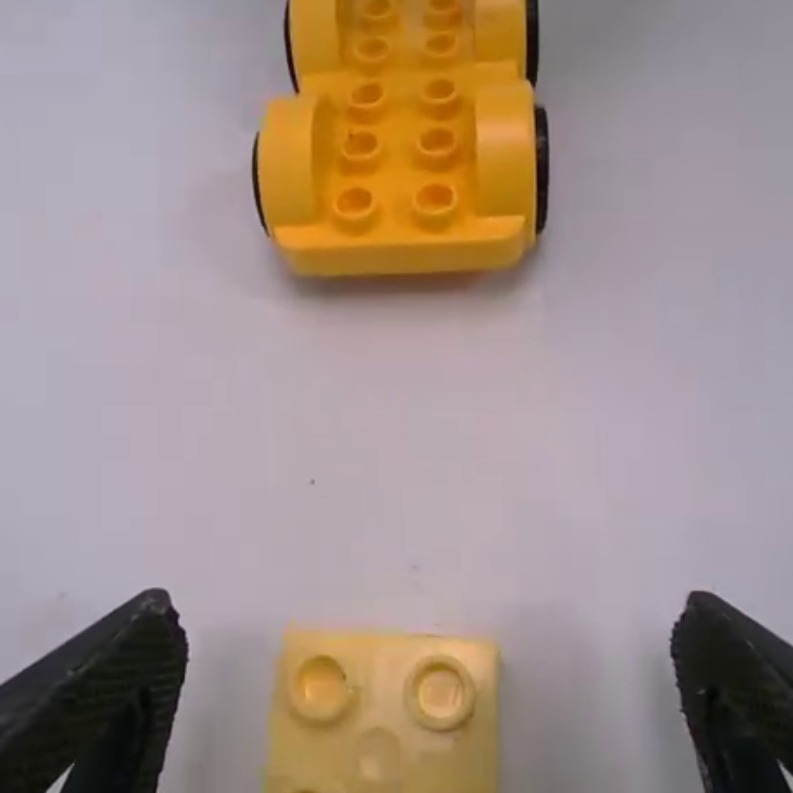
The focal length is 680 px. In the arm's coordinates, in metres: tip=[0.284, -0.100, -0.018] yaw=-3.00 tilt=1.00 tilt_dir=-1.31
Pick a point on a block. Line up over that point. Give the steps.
Block: at (380, 724)
Spot straight below the gripper: (427, 632)
Gap right in the picture: about -0.007 m
Gap up in the picture: about -0.012 m
Picture right, in the arm's axes = (cos(yaw), sin(yaw)) = (cos(-3.00), sin(-3.00)) = (-0.990, -0.141)
Picture up, in the arm's axes = (-sin(yaw), cos(yaw)) = (0.141, -0.990)
Move = gap right * picture right + gap up * picture up = -0.007 * (-0.990, -0.141) + (-0.012) * (0.141, -0.990) = (0.005, 0.013) m
New position = tip + move = (0.284, -0.100) + (0.005, 0.013) = (0.289, -0.087) m
Length of the move = sqrt(0.005^2 + 0.013^2) = 0.014 m
Lined up to begin with (within 0.02 m)? 0.014 < 0.02, so yes
